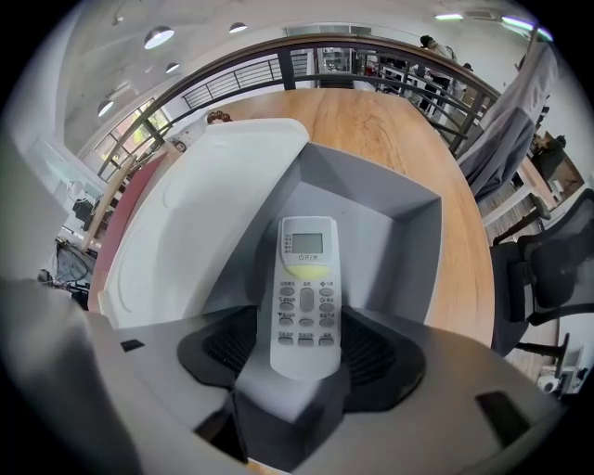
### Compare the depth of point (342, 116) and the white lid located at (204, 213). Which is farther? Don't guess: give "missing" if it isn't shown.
point (342, 116)

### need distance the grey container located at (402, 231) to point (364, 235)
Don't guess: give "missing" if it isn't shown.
4.4 centimeters

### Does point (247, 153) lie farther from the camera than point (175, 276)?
yep

